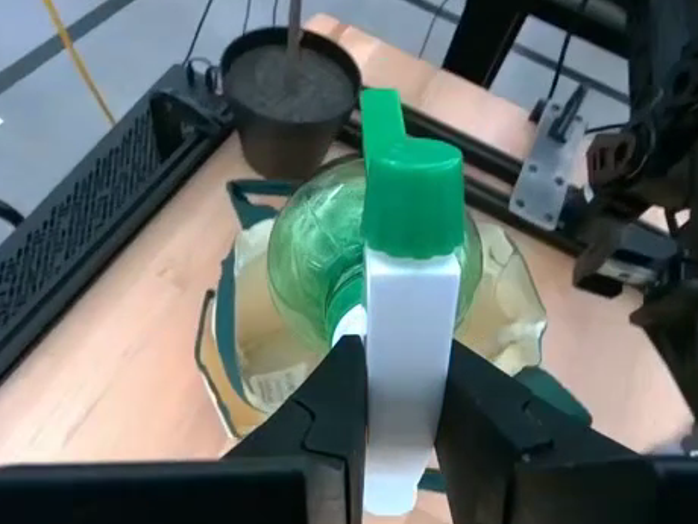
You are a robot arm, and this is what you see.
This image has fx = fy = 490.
Question: How far is point column 160, row 183 from me, looking through this camera? Roughly is fine.
Answer: 43 cm

Question: Along the viewing direction, how far away is point column 126, row 252? Roughly is fine.
Answer: 41 cm

Question: What distance is point column 404, row 102 from the camera at? Roughly is fine.
Answer: 56 cm

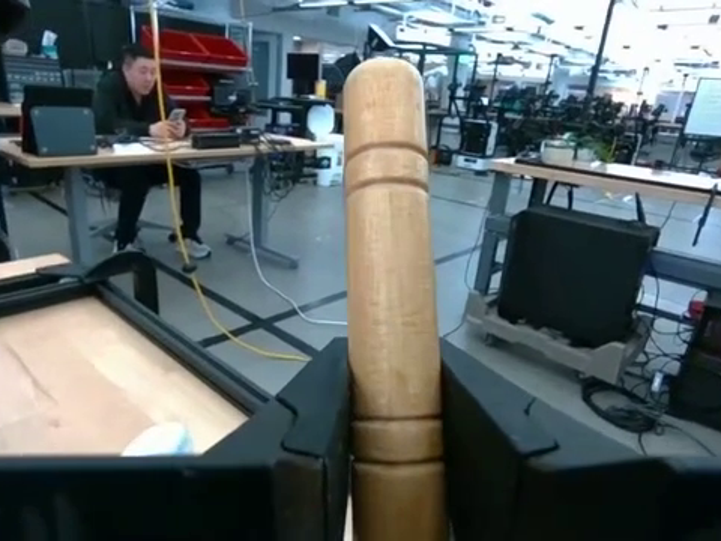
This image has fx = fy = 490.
Question: How far is point column 319, row 332 from me, looking through this camera? Roughly is fine.
Answer: 235 cm

Question: Along the viewing direction, how far away is point column 648, row 501? Roughly is fine.
Answer: 4 cm

Question: What distance is point column 214, row 238 from the camera at? Roughly is fine.
Answer: 357 cm

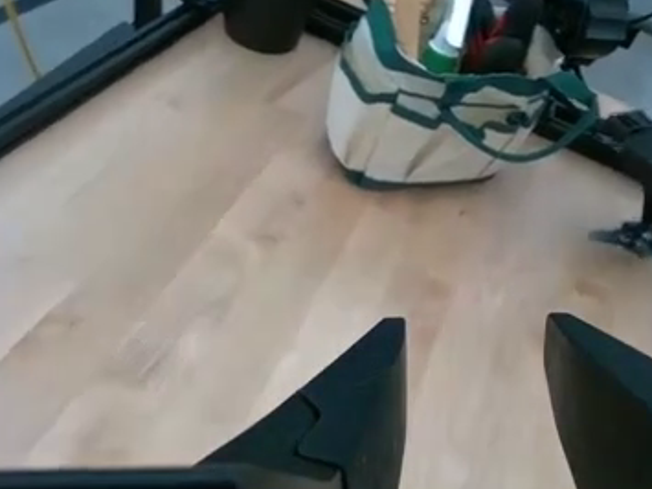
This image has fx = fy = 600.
Question: How far is point column 175, row 374 from me, looking through this camera? Roughly is fine.
Answer: 38 cm

Question: Along the viewing direction, how far away is point column 450, row 456? Roughly is fine.
Answer: 38 cm

Question: What distance is point column 6, row 74 from the camera at? Roughly is fine.
Answer: 184 cm

